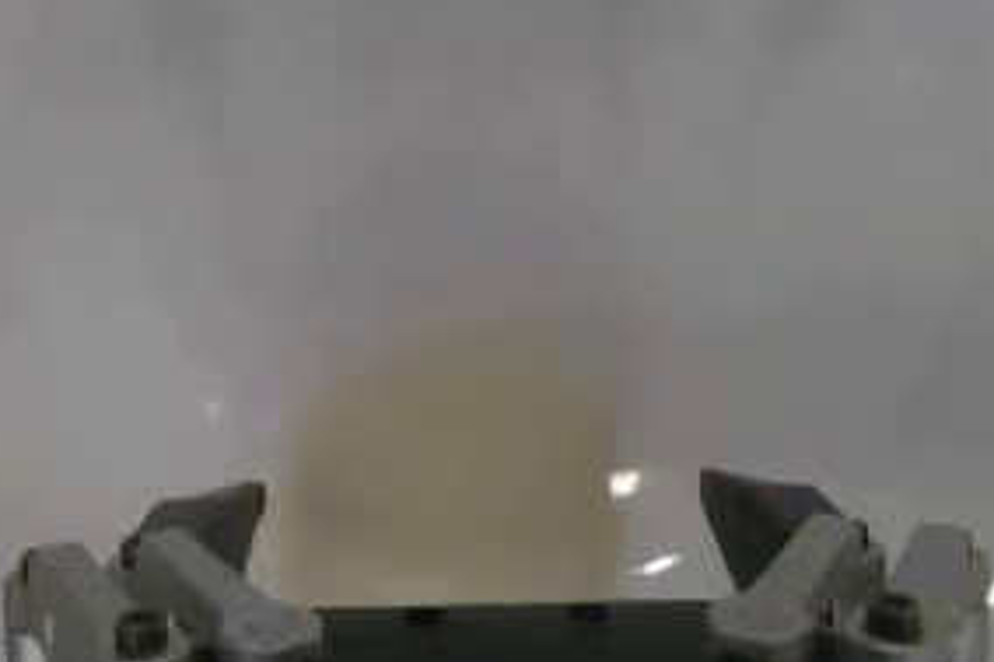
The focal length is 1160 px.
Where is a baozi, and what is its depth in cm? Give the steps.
Pixel: (467, 467)
Edge pixels: (288, 465), (610, 465)
Span in pixels = 610 - 288 = 322 px
Physical span ≈ 7.7 cm
Depth = focal length * physical span / span in pixels = 1160 * 7.7 / 322 = 27.7 cm
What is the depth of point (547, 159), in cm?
27.9
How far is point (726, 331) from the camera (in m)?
0.282
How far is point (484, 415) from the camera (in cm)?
27.8
